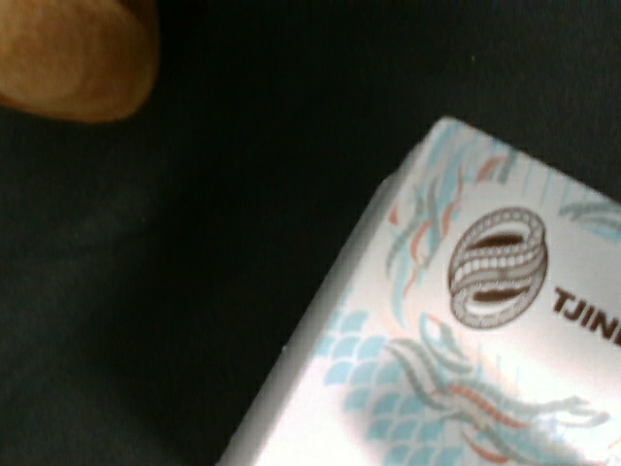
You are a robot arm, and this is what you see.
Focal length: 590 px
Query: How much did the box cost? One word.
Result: Unknown
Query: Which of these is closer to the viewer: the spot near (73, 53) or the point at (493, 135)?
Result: The spot near (73, 53) is nearer.
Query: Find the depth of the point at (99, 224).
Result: It's roughly 18.6 centimeters from the lens.
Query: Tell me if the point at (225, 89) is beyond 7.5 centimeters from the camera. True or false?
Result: True.
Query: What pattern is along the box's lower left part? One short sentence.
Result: It has light blue, scale-like shapes.
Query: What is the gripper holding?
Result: Nothing visible
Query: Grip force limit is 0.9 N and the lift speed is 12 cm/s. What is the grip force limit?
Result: 0.9 N
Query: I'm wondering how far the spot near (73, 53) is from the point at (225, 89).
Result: It's about 6.8 centimeters.
